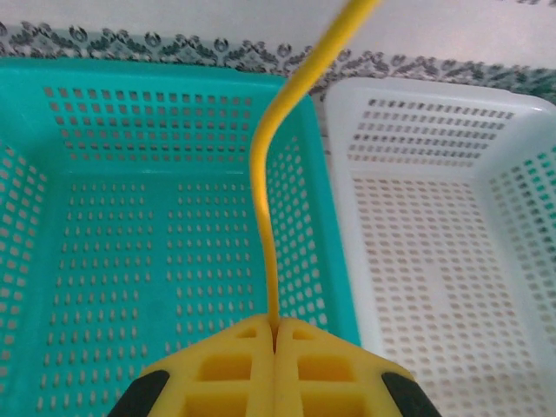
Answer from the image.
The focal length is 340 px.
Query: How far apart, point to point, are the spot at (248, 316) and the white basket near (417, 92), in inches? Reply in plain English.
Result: In the real scene, the spot at (248, 316) and the white basket near (417, 92) are separated by 10.2 in, point to point.
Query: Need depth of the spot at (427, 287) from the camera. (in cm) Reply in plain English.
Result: The spot at (427, 287) has a depth from the camera of 34.2 cm.
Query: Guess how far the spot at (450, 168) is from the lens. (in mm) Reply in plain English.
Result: Measured from the camera, the spot at (450, 168) is 406 mm away.
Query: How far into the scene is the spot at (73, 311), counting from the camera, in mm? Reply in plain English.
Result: The z-distance from the camera to the spot at (73, 311) is 277 mm.
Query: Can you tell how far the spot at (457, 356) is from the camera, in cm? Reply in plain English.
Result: Looking through the camera, the spot at (457, 356) is about 31.7 cm away.
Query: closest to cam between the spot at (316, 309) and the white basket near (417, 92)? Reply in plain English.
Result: Of the spot at (316, 309) and the white basket near (417, 92), the shallower in depth is the spot at (316, 309).
